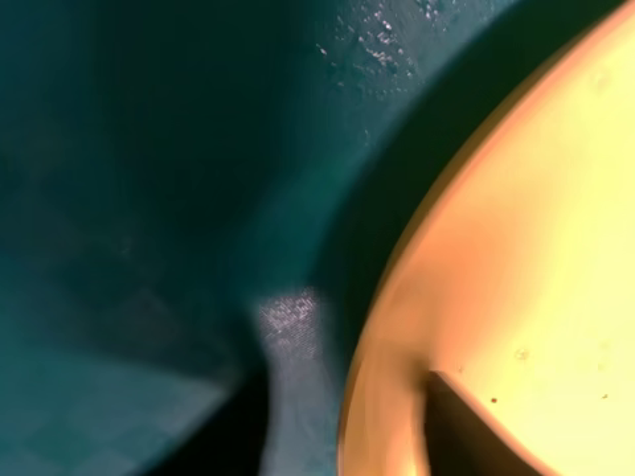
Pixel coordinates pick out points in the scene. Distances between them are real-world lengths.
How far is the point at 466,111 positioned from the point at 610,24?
29mm

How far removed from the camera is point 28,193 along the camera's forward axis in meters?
0.075

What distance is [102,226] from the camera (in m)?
0.079

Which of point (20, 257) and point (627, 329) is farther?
point (627, 329)

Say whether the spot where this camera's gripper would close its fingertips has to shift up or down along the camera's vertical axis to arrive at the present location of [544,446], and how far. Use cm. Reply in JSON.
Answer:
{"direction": "down", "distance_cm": 2.4}

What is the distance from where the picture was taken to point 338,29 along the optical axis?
0.068 m

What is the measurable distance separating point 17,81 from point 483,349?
0.334 ft

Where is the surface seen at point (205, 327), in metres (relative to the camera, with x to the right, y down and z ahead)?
(-0.023, 0.018, 0.090)

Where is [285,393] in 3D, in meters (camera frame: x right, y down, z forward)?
(-0.007, 0.036, 0.100)

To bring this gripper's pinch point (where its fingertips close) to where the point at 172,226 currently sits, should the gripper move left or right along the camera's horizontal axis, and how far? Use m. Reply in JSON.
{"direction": "left", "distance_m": 0.032}

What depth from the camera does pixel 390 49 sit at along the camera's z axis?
7.0 centimetres

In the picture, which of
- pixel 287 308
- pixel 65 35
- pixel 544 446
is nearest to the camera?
pixel 65 35

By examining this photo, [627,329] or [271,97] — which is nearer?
[271,97]

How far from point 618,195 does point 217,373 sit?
0.093 metres

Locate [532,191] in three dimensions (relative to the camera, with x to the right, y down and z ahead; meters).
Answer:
(0.043, -0.009, 0.082)

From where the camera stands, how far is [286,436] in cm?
10.6

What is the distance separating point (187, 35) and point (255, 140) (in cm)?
1.9

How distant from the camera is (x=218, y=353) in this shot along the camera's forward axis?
0.093m

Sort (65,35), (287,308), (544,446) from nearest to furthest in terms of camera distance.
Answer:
(65,35), (287,308), (544,446)

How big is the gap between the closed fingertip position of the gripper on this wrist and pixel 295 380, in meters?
0.011

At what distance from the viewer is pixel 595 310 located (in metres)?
0.096

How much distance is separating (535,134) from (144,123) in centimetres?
6.9

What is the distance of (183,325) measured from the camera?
8.9cm

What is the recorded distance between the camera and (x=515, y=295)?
0.092 metres

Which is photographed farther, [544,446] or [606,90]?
[544,446]

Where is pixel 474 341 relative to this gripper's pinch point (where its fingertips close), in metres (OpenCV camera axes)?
(0.030, -0.010, 0.000)

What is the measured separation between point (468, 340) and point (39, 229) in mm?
88
